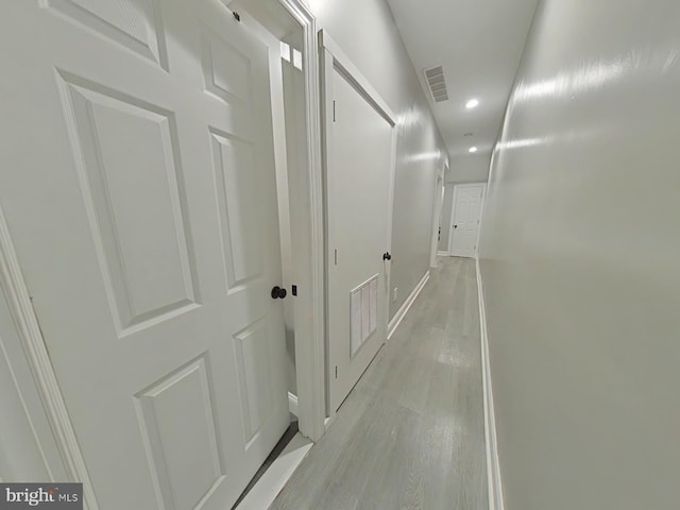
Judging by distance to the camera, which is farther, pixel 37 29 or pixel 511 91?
pixel 511 91

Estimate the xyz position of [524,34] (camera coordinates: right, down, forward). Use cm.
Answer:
(164, -197, 201)

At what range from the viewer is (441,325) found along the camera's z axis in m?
2.68

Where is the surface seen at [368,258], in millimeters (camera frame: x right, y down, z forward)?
(217, 29, 1735)

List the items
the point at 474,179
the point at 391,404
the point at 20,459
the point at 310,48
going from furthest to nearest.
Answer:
the point at 474,179, the point at 391,404, the point at 310,48, the point at 20,459

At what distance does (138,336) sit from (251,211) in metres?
0.57

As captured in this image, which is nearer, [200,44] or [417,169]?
[200,44]

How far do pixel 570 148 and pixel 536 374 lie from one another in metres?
0.77

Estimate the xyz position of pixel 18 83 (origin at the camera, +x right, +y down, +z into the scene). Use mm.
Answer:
(-616, -329, 432)

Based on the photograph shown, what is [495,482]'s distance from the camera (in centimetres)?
108

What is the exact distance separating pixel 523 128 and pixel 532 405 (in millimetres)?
1827

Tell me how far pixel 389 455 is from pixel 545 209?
4.77 ft

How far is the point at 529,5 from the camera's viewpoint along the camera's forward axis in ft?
5.64

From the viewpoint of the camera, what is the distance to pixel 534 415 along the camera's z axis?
765mm

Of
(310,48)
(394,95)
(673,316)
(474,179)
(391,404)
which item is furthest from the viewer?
(474,179)

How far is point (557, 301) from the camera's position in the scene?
26.8 inches

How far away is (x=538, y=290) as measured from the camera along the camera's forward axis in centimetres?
87

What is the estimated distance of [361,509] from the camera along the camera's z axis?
103 cm

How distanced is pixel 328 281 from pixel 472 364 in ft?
5.48

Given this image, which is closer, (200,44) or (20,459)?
(20,459)

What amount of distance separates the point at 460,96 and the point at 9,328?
4149mm

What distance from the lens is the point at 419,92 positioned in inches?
106

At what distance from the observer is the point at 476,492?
1095mm
